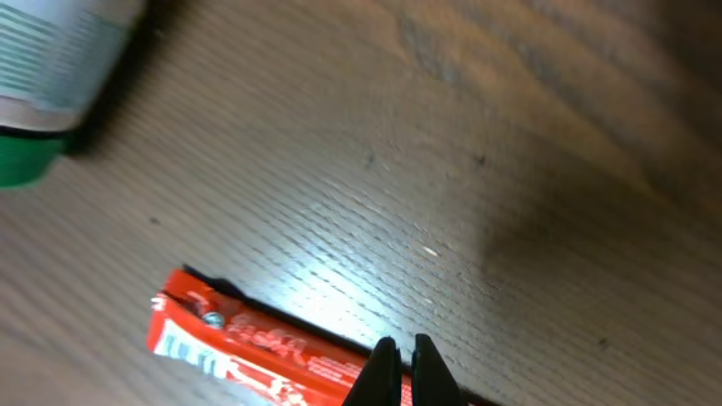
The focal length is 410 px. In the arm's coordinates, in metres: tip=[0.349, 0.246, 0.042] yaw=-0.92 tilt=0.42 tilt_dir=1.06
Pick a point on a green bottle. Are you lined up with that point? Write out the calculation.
Green bottle: pixel (65, 36)
Going straight down, the gripper lands at: (423, 315)
Gap right in the picture ≈ -0.104 m
Gap up in the picture ≈ 0.089 m
Picture right, in the arm's axes = (cos(yaw), sin(yaw)) = (cos(-0.92), sin(-0.92)) = (0.606, -0.796)
Picture up, in the arm's axes = (-sin(yaw), cos(yaw)) = (0.796, 0.606)
Move = gap right × picture right + gap up × picture up = -0.104 × (0.606, -0.796) + 0.089 × (0.796, 0.606) = (0.008, 0.137) m
New position = tip + move = (0.349, 0.246) + (0.008, 0.137) = (0.357, 0.383) m
Length of the move = √(0.008² + 0.137²) = 0.137 m
Lined up (within 0.02 m)? 0.137 ≥ 0.02, so no
